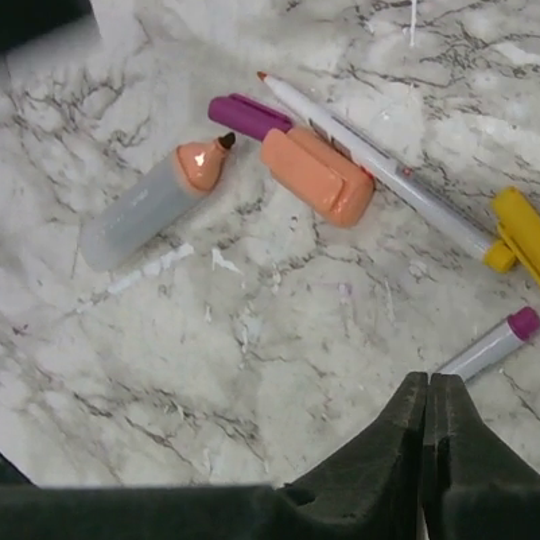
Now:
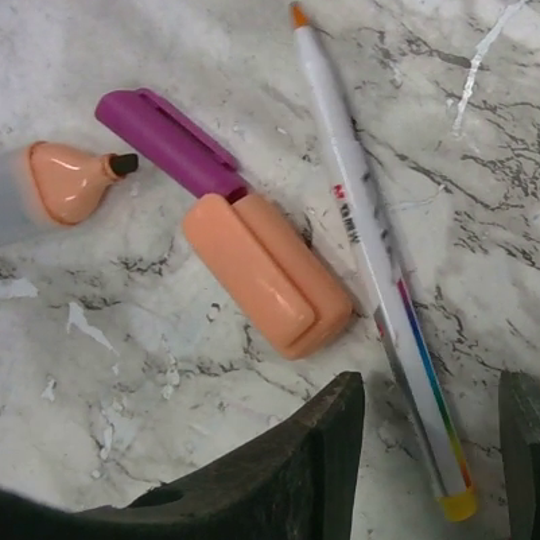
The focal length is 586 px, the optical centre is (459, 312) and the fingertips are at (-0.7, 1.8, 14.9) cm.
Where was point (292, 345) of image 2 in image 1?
[335, 207]
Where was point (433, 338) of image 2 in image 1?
[429, 187]
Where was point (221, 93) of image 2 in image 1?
[276, 82]
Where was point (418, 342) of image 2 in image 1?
[420, 193]
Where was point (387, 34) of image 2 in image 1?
[360, 6]
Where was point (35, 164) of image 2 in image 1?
[181, 157]
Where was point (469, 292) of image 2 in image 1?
[444, 148]
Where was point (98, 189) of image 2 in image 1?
[217, 161]
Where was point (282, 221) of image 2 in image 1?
[318, 138]
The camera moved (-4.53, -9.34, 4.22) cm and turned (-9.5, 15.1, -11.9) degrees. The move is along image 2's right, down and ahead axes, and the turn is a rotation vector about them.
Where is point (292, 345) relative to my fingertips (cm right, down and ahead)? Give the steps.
In image 1: (335, 207)
Lens distortion: small
Without the rotation = (335, 207) rotated by (9.5, -15.1, 11.9) degrees = (190, 42)
Parallax in y = 42 - 345 = -303 px
Pixels from centre = 42 - 312 = -270 px
Depth = (focal length * move down - pixels from centre * move ahead) / parallax = (586 * (-9.34) - (-270) * 4.22) / (-303) = (-5473.24 - (-1139.4)) / (-303) = -4333.84 / (-303) = 14.3 cm
Right of the camera = (x - centre x) * depth / focal length = (292 - 459) * 14.3 / 586 = -4.1 cm
Down from the camera = (y - centre y) * depth / focal length = (345 - 312) * 14.3 / 586 = 0.8 cm
From the fingertips = (right, down, depth) - fingertips = (-4.1, 0.8, 14.3) - (-0.7, 1.8, 14.9) = (-3.4, -1.0, -0.6) cm
Is that point where the fingertips would close? maybe
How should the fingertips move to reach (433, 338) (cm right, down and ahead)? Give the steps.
In image 1: (429, 187)
Lens distortion: small
Without the rotation = (429, 187) rotated by (9.5, -15.1, 11.9) degrees = (304, 52)
Parallax in y = 52 - 338 = -286 px
Pixels from centre = 52 - 312 = -260 px
Depth = (focal length * move down - pixels from centre * move ahead) / parallax = (586 * (-9.34) - (-260) * 4.22) / (-286) = (-5473.24 - (-1097.2)) / (-286) = -4376.04 / (-286) = 15.3 cm
Right of the camera = (x - centre x) * depth / focal length = (433 - 459) * 15.3 / 586 = -0.7 cm
Down from the camera = (y - centre y) * depth / focal length = (338 - 312) * 15.3 / 586 = 0.7 cm
From the fingertips = (right, down, depth) - fingertips = (-0.7, 0.7, 15.3) - (-0.7, 1.8, 14.9) = (0.0, -1.1, 0.4) cm
Is that point where the fingertips would close? maybe
